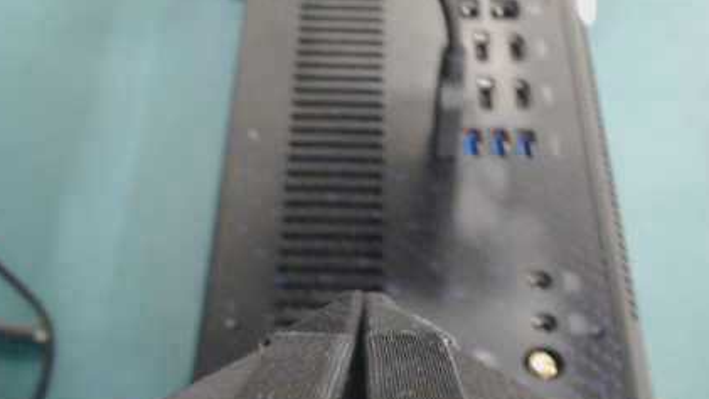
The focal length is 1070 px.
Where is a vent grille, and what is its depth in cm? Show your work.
Position in the image: (332, 189)
Endpoints: (289, 143), (383, 149)
Size in pixels = √((383 - 289)² + (149 - 143)²) = 94 px
Real size ≈ 3.0 cm
Depth = focal length · real size / size in pixels = 1070 · 3.0 / 94 = 34.1 cm
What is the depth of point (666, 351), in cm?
54.0
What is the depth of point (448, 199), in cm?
32.3
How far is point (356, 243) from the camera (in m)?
0.31
